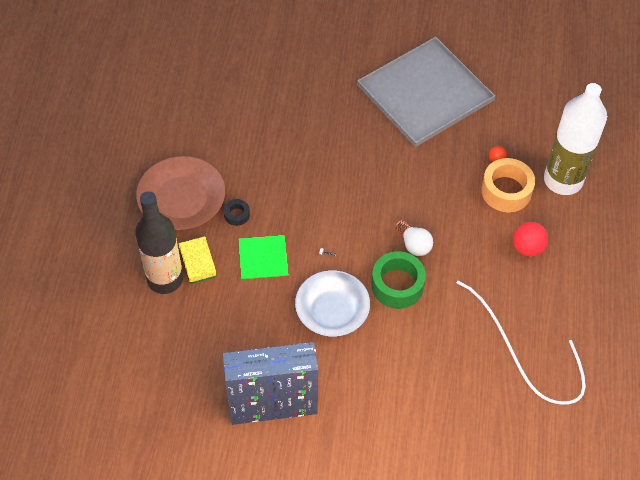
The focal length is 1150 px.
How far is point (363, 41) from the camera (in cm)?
273.5
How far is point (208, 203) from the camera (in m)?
2.48
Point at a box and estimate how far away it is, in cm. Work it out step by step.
Position in the image: (271, 383)
Edge pixels: (226, 389), (317, 377)
Size in pixels = sqrt((317 - 226)**2 + (389 - 377)**2) = 92 px
Real size ~ 16.7 cm
Depth = focal length * real size / size in pixels = 1150 * 16.7 / 92 = 208.8 cm
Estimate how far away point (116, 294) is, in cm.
236.9
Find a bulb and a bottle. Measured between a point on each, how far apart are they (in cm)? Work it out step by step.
Bulb: pixel (415, 238), depth ~ 238.1 cm
Bottle: pixel (158, 247), depth ~ 221.5 cm
Gap in the image plane ~ 51.1 cm
Depth gap = 238.1 - 221.5 = 16.6 cm
Straight-line distance = sqrt(gap in the image plane**2 + depth gap**2) = sqrt(51.1**2 + 16.6**2) = 53.7 cm
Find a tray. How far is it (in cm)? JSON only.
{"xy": [425, 91], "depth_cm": 265.3}
